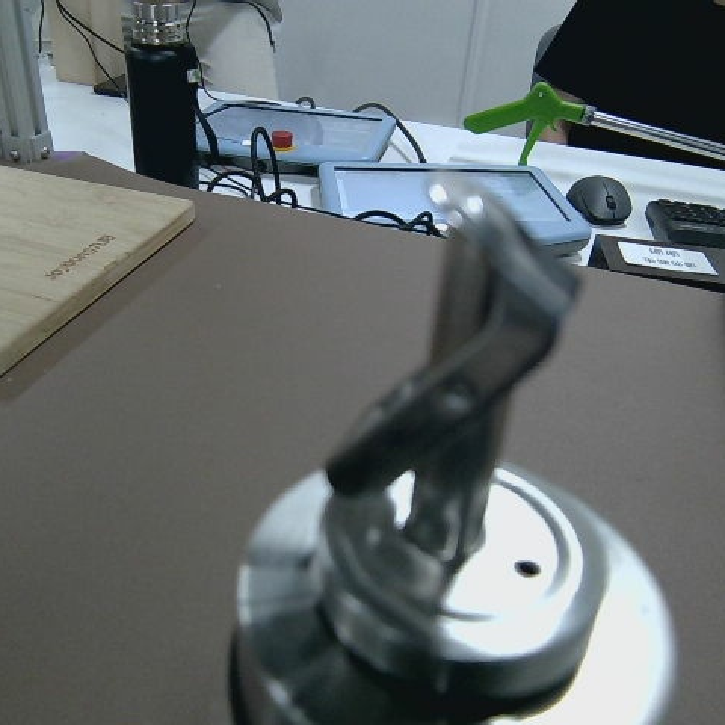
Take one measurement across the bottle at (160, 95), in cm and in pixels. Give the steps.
Actual size ≈ 6.9 cm
Edge pixels: (129, 95), (195, 95)
Size in pixels = 195 − 129 = 66 px
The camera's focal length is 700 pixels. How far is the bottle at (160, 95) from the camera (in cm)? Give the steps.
Distance = focal length × actual size ÷ size in pixels = 700 × 6.9 ÷ 66 = 73.2 cm
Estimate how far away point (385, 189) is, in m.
0.853
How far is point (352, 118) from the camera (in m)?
1.098
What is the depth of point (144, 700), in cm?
23.6
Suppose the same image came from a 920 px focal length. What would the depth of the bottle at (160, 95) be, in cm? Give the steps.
Distance = focal length × actual size ÷ size in pixels = 920 × 6.9 ÷ 66 = 96.2 cm
